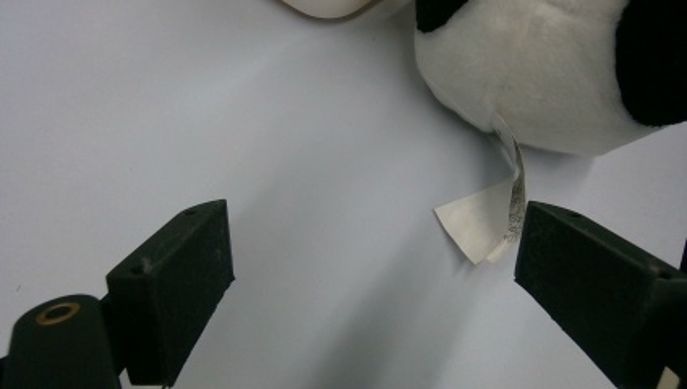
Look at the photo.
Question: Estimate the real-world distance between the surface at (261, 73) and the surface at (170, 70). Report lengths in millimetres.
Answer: 54 millimetres

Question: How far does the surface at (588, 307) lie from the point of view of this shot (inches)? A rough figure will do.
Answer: 3 inches

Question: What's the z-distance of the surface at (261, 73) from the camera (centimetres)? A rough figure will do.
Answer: 21 centimetres

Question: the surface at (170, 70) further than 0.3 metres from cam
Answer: no

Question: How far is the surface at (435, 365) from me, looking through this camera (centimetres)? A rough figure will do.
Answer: 15 centimetres

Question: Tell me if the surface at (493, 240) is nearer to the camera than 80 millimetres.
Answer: no

